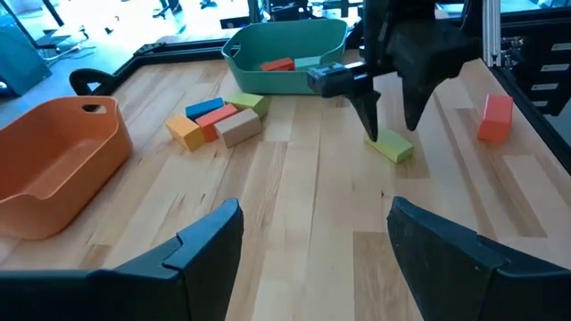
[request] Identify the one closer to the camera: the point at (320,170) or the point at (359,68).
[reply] point at (359,68)
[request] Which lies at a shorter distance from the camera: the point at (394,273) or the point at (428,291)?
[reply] point at (428,291)
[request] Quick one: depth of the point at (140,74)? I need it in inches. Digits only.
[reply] 26.2
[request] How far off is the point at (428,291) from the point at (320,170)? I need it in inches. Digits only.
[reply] 11.4
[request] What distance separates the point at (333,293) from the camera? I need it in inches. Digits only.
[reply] 10.2
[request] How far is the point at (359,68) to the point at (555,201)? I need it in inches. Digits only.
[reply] 9.6
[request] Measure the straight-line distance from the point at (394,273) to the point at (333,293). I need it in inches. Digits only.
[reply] 2.4
